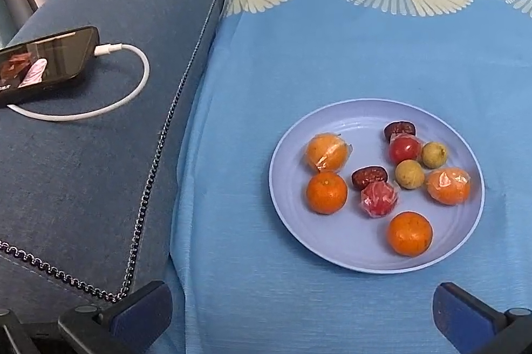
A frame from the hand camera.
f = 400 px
To find the phone in the image after spotting the yellow-green round fruit at (408,172), should I look left or right? left
If a robot told to pick up whichever of the phone or the yellow-green round fruit at (408,172) is on the right grabbed the wrong one, which did it grab? the phone
